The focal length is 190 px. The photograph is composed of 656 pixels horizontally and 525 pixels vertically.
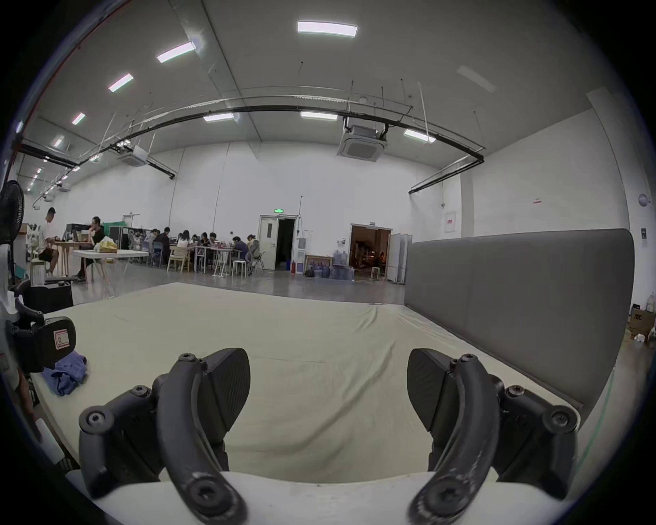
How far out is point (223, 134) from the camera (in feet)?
19.829

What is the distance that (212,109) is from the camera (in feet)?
14.378

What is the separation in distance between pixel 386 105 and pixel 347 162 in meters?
3.085

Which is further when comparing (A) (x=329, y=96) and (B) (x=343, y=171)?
(B) (x=343, y=171)

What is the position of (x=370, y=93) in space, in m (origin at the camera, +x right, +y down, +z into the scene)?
(1.182, -4.738, 3.977)

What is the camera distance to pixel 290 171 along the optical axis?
7.084m

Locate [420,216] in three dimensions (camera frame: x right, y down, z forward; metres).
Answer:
(3.768, -1.906, 7.200)

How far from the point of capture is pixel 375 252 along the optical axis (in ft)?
26.915

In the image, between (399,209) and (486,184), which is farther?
(399,209)

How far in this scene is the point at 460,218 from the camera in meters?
5.918

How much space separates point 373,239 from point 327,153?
13.316 feet

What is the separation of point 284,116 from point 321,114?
4.544 ft

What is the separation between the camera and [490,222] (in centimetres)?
499.7

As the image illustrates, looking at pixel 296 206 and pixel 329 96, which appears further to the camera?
pixel 296 206

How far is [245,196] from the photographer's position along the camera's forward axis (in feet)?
23.009

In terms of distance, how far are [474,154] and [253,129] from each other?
7.528 m

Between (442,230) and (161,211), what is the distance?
1224.0 cm

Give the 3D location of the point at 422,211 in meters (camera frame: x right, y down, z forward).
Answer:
(3.833, -2.120, 7.167)

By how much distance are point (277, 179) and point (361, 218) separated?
364.5cm

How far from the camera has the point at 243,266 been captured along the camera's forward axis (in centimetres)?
580.6

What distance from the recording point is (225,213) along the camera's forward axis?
6.964m
